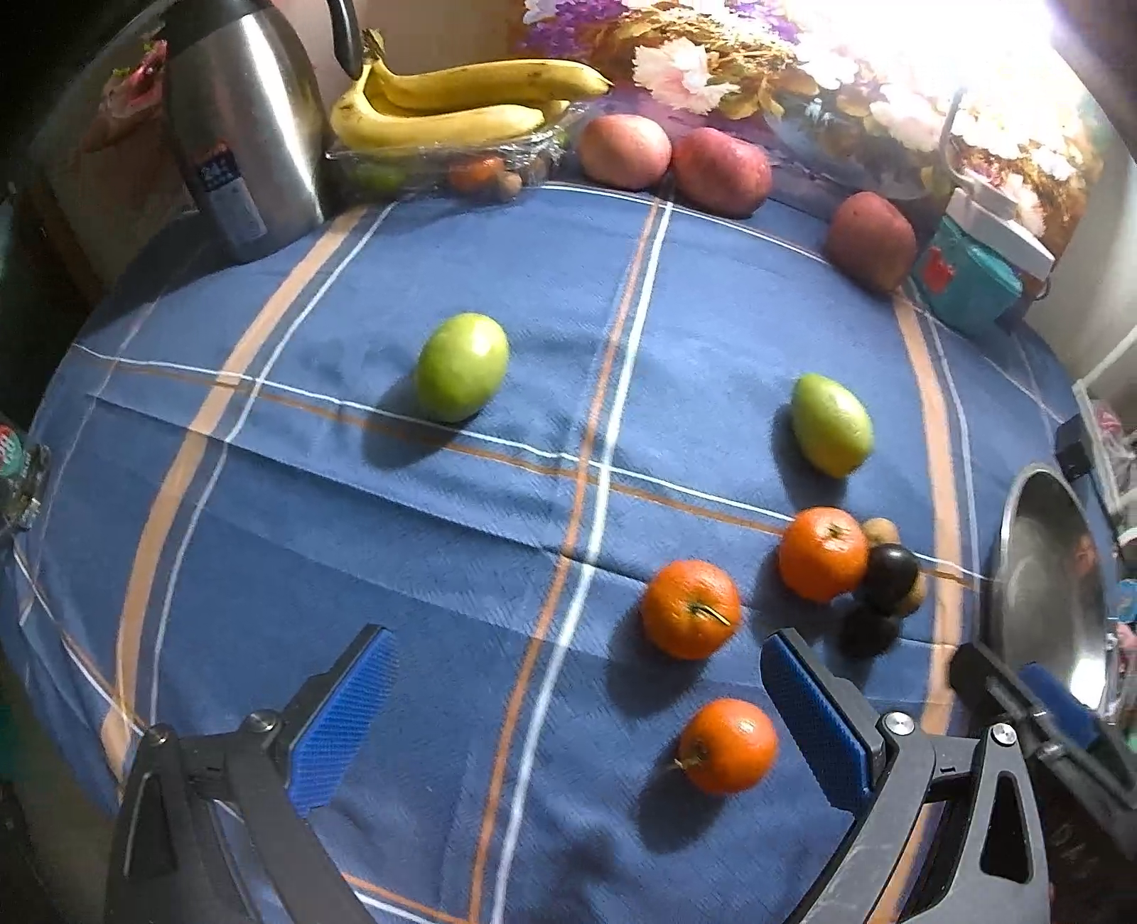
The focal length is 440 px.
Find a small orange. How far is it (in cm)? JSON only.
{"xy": [688, 608], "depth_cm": 14.2}
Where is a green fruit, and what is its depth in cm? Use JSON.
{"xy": [831, 421], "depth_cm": 17.1}
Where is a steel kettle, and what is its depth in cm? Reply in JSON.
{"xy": [262, 200], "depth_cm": 20.1}
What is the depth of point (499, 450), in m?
0.188
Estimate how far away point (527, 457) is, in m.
0.188
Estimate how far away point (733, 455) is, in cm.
19.4
